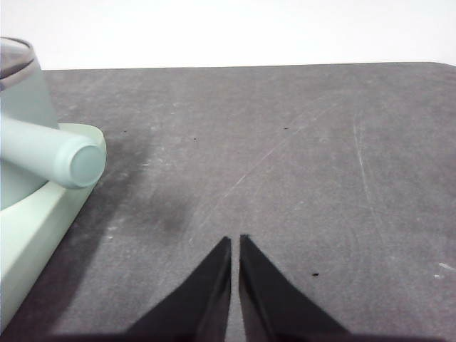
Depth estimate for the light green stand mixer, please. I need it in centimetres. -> Roughly 17.6 cm
